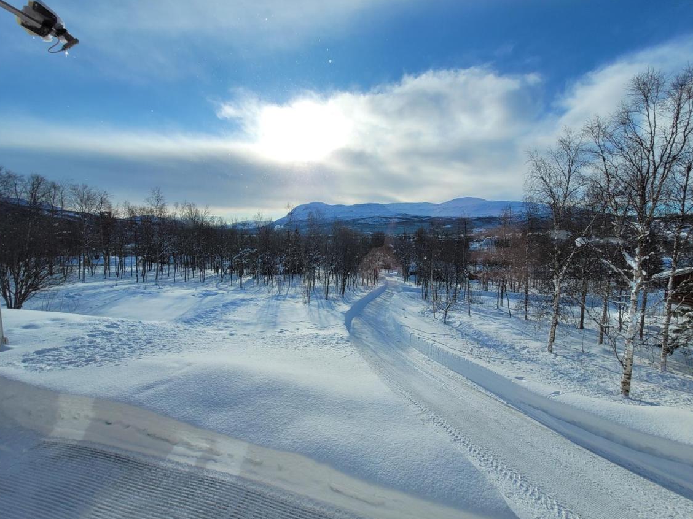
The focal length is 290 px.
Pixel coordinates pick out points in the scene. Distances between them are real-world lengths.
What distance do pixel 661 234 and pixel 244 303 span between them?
80.5 ft

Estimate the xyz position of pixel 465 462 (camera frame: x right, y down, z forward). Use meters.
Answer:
(2.00, 3.40, 4.88)

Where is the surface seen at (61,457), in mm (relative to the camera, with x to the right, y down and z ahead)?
(-3755, 2609, 3901)

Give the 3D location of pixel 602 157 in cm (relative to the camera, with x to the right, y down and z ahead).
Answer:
(884, -353, 979)

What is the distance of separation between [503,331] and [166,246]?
51.1 m

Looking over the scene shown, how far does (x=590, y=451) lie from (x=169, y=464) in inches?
330

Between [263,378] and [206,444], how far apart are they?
2016mm

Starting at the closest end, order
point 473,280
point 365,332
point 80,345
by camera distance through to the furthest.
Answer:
point 80,345 → point 365,332 → point 473,280

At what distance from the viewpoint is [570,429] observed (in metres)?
7.37

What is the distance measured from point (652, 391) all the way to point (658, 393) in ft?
0.75

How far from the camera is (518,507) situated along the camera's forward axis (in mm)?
4461

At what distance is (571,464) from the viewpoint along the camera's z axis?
5.87m

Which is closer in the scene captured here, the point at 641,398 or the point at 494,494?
the point at 494,494

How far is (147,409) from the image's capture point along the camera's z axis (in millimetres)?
5026

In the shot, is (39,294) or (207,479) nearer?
(207,479)

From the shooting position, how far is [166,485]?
3.57m

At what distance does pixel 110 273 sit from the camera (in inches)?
1777

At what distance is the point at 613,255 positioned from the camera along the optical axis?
16.3 metres

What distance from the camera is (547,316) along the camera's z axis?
25.6 metres

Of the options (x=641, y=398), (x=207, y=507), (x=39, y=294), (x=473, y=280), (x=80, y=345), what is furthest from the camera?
(x=473, y=280)

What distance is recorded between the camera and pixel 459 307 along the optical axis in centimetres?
3037

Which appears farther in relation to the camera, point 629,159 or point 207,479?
point 629,159

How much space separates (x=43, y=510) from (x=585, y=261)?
2303 centimetres
